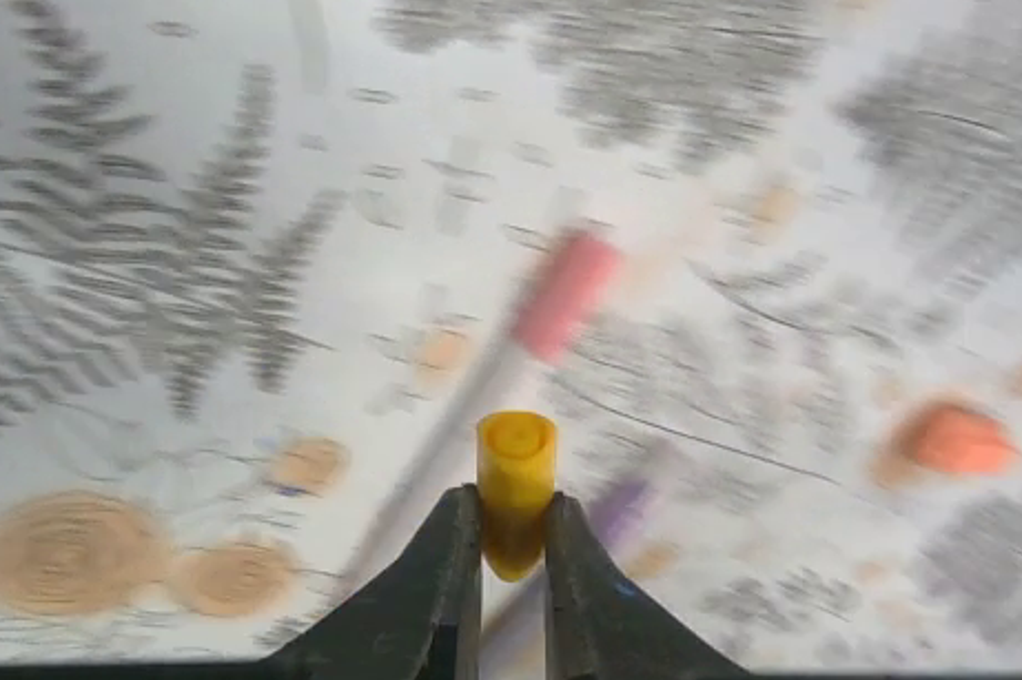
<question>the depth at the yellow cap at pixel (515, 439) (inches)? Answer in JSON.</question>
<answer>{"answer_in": 5.1}</answer>
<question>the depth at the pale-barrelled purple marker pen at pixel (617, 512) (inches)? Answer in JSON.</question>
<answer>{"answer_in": 10.5}</answer>
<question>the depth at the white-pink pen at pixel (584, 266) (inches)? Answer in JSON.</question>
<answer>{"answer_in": 8.0}</answer>
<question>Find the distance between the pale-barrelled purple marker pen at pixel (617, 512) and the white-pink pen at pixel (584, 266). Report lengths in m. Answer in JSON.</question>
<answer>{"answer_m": 0.092}</answer>
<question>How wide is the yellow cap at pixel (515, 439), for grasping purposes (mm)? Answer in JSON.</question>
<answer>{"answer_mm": 11}</answer>
